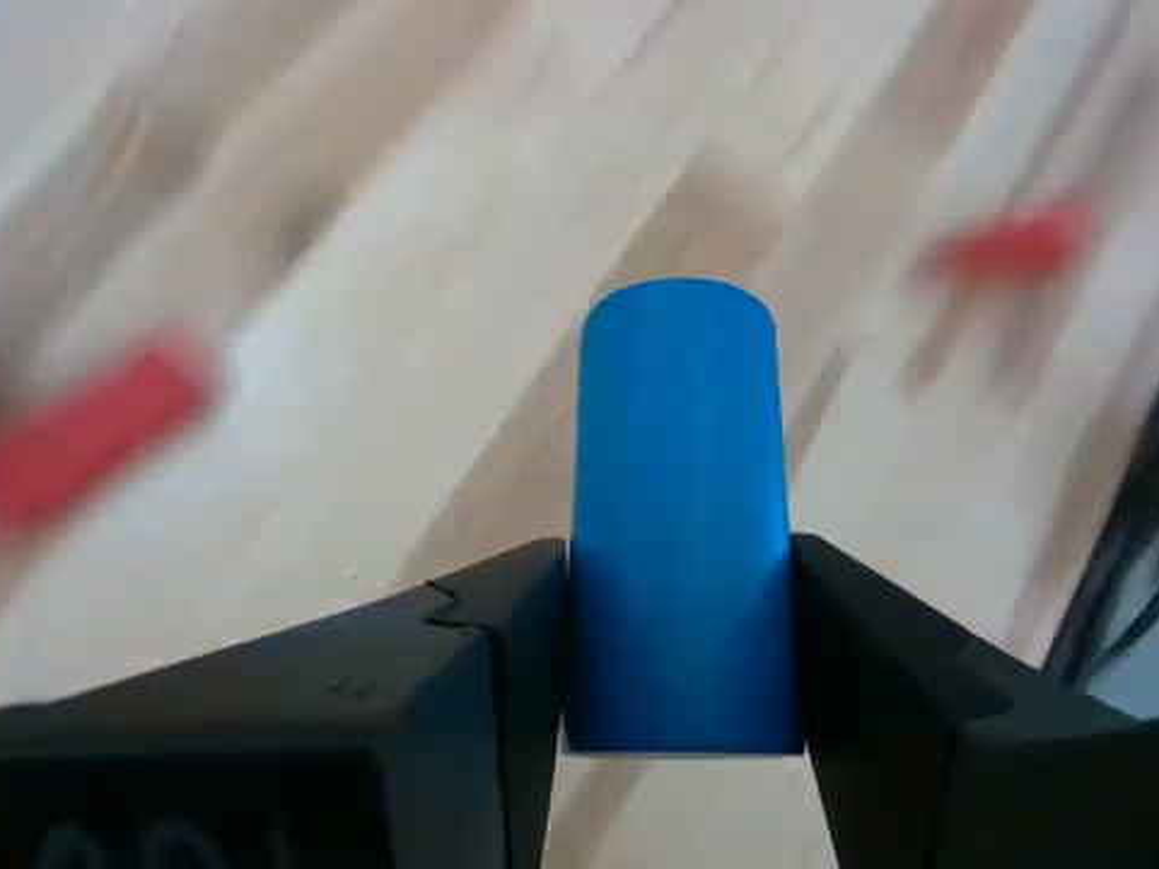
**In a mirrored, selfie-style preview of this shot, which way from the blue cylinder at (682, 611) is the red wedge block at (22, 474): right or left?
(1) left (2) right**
2

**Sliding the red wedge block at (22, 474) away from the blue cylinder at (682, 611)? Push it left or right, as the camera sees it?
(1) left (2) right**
1

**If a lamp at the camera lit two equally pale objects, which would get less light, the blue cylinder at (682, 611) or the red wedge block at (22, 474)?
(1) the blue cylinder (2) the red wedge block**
2

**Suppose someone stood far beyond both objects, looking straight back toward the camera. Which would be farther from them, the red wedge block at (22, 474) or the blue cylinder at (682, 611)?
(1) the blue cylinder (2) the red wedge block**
1

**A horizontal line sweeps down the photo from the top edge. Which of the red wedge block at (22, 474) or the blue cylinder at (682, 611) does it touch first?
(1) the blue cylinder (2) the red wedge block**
2

